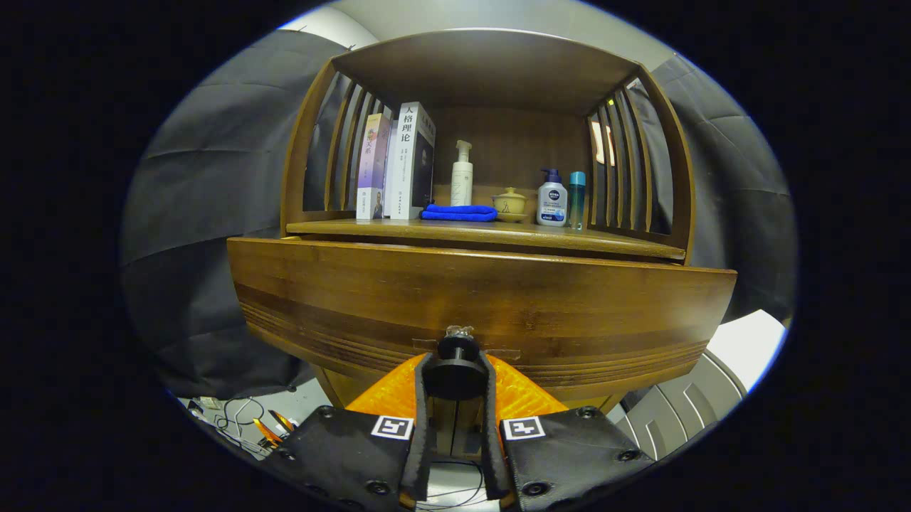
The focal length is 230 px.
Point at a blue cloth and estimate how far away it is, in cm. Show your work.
Location: (475, 214)
Edges: (422, 212), (496, 214)
Size in the image = sqrt((496 - 422)**2 + (214 - 212)**2) = 74 px
Real size ~ 13.1 cm
Distance = focal length * real size / size in the image = 230 * 13.1 / 74 = 40.7 cm
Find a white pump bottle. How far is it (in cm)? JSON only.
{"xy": [463, 168], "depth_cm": 43.6}
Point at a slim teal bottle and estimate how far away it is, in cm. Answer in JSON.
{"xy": [577, 178], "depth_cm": 41.3}
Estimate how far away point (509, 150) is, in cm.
50.7
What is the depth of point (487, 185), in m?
0.54
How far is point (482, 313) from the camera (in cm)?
15.6
